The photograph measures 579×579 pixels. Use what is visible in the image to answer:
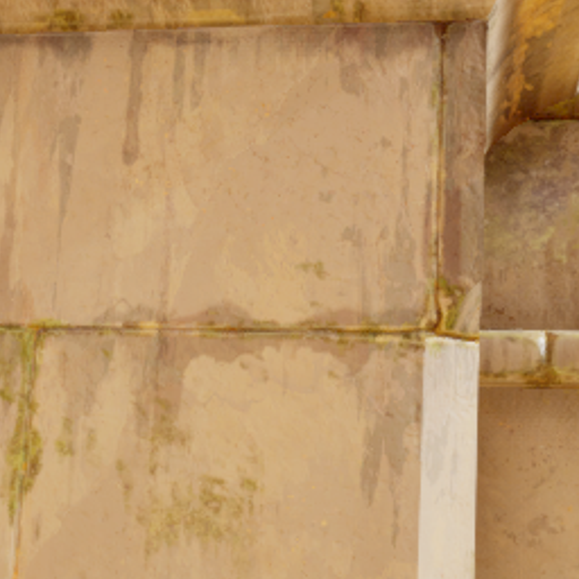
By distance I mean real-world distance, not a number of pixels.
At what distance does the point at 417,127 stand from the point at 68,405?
726mm

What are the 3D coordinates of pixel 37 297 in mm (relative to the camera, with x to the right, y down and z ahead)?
(-415, 22, 1272)

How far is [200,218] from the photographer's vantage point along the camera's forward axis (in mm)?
1242

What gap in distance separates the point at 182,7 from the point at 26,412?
73 centimetres

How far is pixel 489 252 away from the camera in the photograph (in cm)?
178

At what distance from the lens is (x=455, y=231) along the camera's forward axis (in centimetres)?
114

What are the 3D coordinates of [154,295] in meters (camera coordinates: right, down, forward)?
(-0.22, 0.02, 1.23)

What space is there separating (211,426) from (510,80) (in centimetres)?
98

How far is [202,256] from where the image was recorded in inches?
48.3

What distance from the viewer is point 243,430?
1.14m

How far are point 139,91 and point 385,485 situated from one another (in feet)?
2.57

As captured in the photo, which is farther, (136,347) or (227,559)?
(136,347)

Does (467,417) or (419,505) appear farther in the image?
(467,417)

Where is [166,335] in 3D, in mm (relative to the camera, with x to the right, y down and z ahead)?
(-196, 82, 1207)

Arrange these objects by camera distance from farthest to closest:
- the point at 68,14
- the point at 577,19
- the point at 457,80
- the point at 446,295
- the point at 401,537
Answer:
the point at 577,19 > the point at 68,14 > the point at 457,80 > the point at 446,295 > the point at 401,537

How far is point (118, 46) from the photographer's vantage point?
4.43ft

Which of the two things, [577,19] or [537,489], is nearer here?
[577,19]

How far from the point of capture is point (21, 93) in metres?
1.37

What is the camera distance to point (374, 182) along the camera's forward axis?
1.19 m

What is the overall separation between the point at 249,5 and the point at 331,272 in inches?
18.7

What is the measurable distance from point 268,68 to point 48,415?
26.7 inches

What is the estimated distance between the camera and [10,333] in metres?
1.27

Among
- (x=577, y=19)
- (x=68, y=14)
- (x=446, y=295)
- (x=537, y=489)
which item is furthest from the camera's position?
(x=537, y=489)
